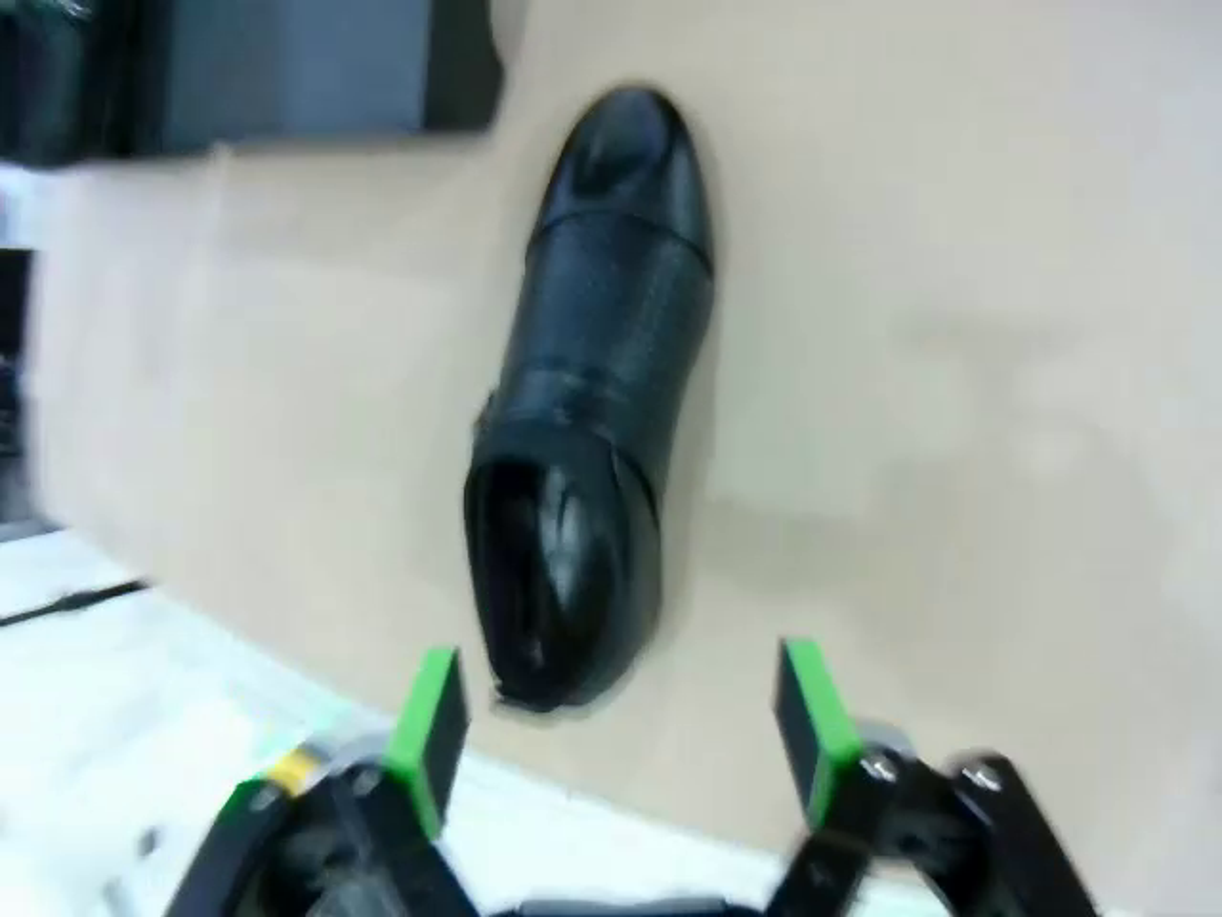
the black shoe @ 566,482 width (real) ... 6.8 centimeters
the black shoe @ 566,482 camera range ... 23.2 centimeters
